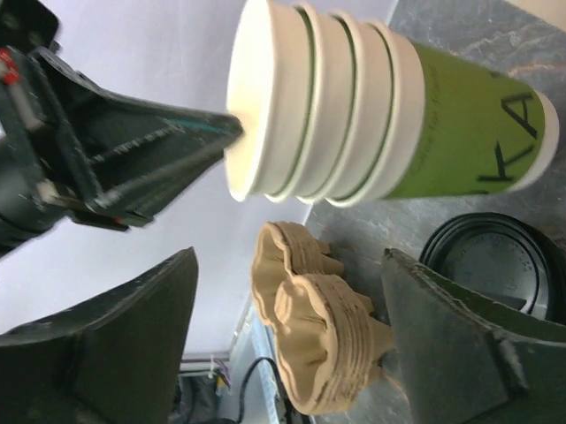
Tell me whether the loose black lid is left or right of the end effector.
right

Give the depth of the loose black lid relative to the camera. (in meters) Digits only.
0.232

